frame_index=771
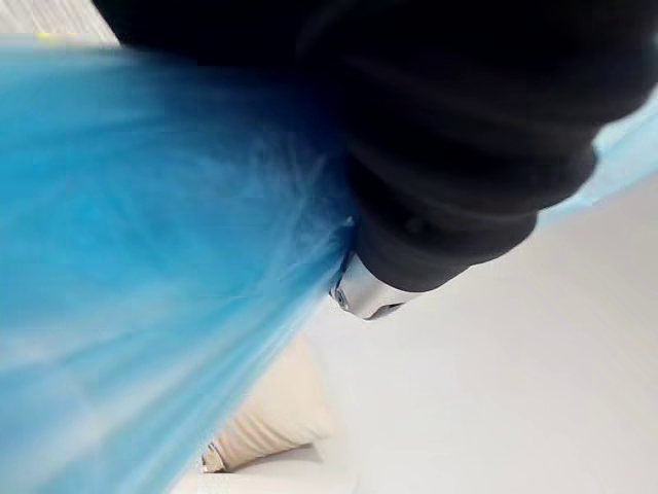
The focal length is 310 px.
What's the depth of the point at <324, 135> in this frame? 0.078 metres
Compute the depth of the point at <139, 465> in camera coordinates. 0.080 metres
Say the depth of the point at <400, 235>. 0.074 metres
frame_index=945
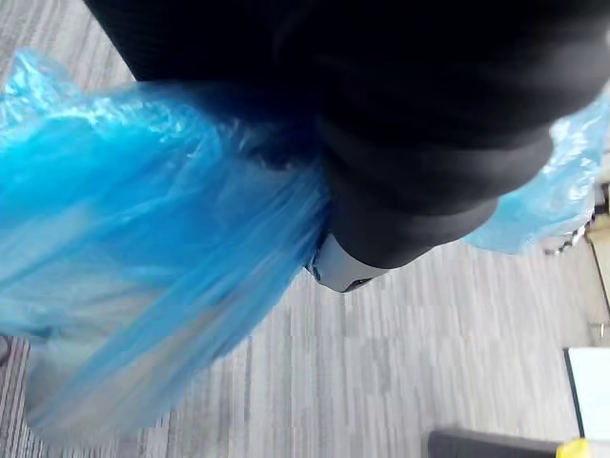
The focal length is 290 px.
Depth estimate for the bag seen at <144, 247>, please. 0.087 metres
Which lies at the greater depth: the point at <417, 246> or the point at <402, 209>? the point at <417, 246>
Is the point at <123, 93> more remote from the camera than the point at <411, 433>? no
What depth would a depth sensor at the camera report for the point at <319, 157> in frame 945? 0.075 metres
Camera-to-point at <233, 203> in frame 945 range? 0.083 metres
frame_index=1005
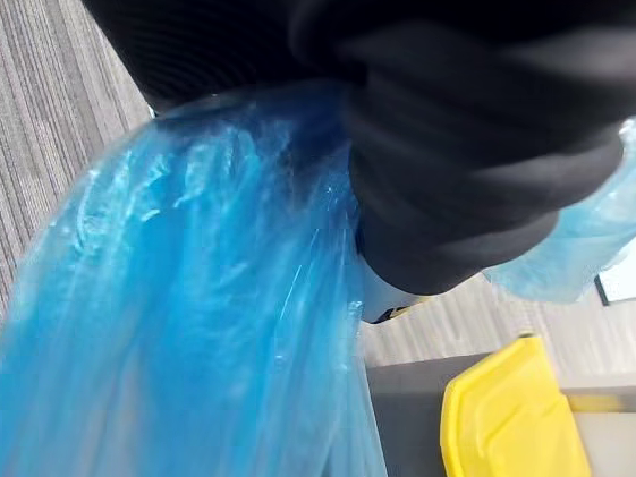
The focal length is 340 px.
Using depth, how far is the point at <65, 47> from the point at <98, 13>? 0.837 metres
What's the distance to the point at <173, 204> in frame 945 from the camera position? 0.082 metres
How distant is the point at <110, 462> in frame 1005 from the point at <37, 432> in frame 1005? 0.025 metres
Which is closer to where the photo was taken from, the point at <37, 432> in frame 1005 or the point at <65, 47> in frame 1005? the point at <37, 432> in frame 1005
